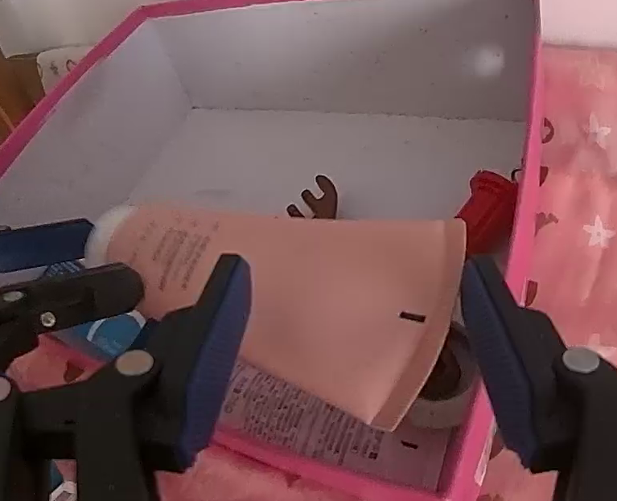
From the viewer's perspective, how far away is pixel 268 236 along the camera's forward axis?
14.5 centimetres

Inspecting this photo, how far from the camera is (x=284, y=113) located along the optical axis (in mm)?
370

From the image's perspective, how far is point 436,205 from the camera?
0.275m

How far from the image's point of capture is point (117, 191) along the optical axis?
35.9 centimetres

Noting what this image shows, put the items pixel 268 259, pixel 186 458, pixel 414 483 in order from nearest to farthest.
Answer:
pixel 186 458
pixel 268 259
pixel 414 483

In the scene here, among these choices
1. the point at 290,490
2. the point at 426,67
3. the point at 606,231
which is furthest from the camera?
the point at 426,67

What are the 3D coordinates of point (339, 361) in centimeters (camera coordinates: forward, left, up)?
(11.7, -0.7, -2.7)

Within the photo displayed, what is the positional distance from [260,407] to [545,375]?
0.580ft

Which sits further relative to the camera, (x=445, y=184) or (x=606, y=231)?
(x=445, y=184)

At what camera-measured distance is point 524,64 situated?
252mm

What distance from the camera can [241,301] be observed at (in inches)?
4.42

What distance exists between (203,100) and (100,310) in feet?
0.905

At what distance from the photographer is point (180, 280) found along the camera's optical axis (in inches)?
6.60

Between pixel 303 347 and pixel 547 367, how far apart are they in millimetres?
61

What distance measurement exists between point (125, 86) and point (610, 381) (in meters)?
0.364

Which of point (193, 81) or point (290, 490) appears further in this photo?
point (193, 81)

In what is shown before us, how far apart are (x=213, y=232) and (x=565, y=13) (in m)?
0.240

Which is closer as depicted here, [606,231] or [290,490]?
[290,490]

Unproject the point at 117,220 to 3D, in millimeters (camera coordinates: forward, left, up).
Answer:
(206, 84, 10)

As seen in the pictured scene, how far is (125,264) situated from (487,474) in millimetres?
167

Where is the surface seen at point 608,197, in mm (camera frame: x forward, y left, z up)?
(245, -170, 23)

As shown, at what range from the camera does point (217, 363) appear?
0.306 feet

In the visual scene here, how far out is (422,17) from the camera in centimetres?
25.4
